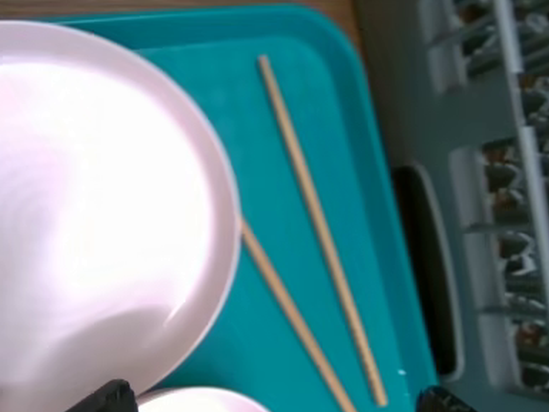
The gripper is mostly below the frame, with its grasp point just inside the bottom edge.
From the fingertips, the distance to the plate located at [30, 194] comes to 187 mm.
